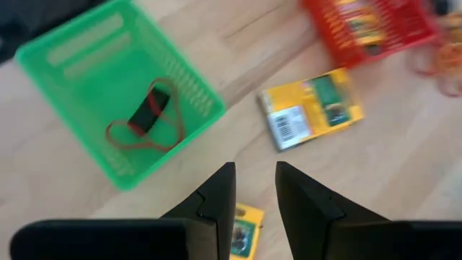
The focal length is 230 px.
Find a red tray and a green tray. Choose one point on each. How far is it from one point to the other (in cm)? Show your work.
Red tray: pixel (409, 27), depth ≈ 30.1 cm
Green tray: pixel (92, 64), depth ≈ 24.8 cm
Offset across the image ≈ 38.6 cm
Depth offset = 30.1 - 24.8 = 5.3 cm
Straight-line distance = √(offset across the image² + depth offset²) = √(38.6² + 5.3²) = 39.0 cm
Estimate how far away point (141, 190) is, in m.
0.23
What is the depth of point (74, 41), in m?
0.22
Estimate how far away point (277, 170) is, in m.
0.10
